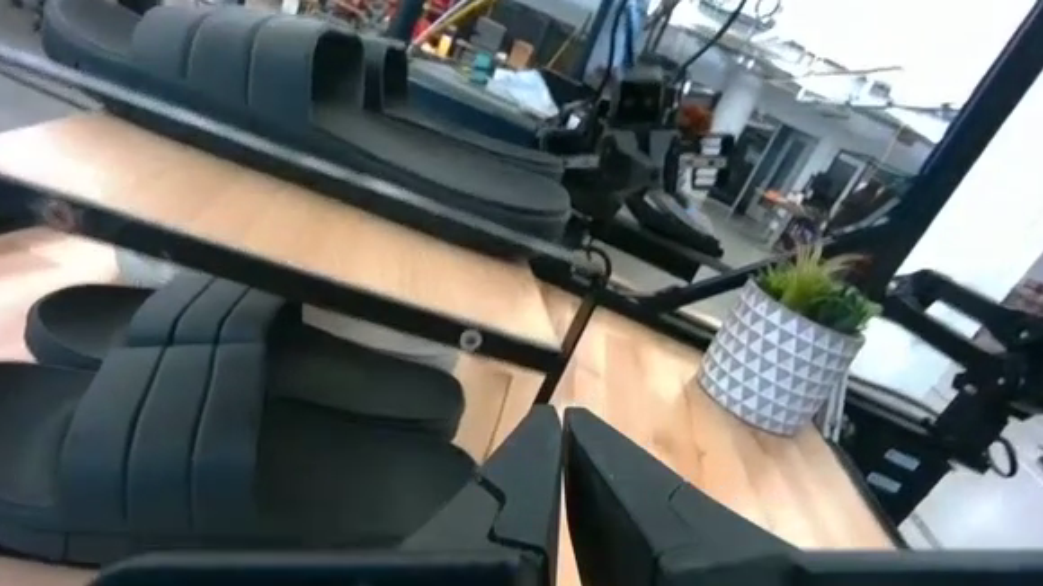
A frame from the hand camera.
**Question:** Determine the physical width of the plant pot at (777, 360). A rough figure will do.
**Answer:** 12 cm.

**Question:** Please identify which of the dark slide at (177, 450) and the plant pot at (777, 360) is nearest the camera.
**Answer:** The dark slide.

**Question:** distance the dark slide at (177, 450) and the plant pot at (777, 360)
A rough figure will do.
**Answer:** 52 cm.

